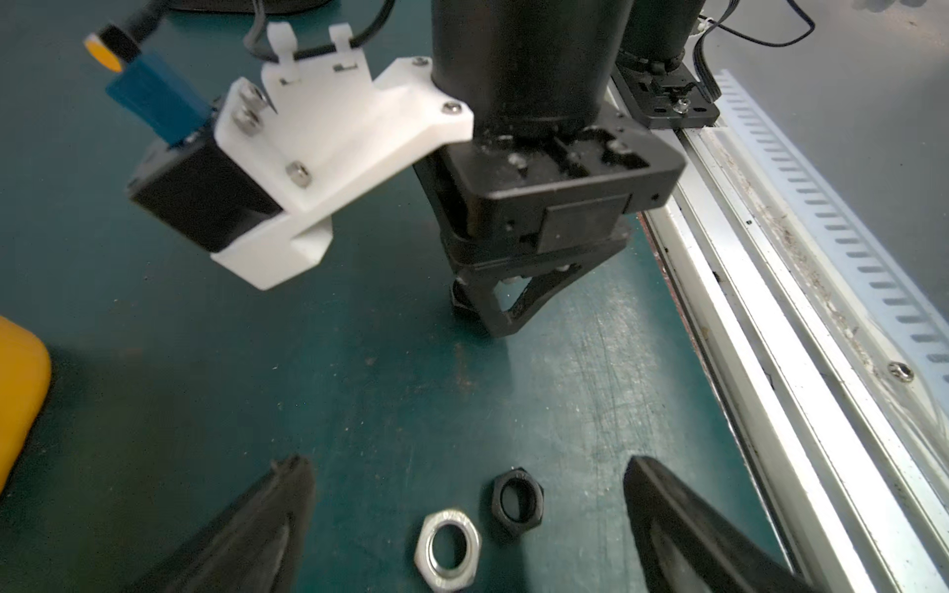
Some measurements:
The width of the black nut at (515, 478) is two centimetres.
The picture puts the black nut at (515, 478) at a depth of fourteen centimetres.
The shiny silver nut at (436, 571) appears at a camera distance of thirteen centimetres.
